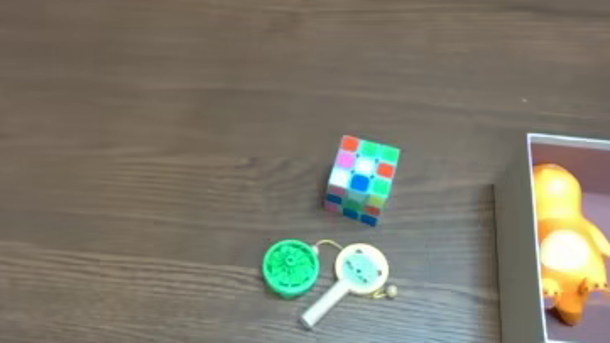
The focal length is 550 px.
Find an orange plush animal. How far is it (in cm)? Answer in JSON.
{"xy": [573, 244], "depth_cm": 47.2}
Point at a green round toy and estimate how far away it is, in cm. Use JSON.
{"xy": [291, 261], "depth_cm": 50.6}
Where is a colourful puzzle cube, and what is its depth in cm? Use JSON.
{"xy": [367, 161], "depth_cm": 51.1}
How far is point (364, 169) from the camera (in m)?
0.507
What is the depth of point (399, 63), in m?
0.631
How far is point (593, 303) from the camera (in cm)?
52.6
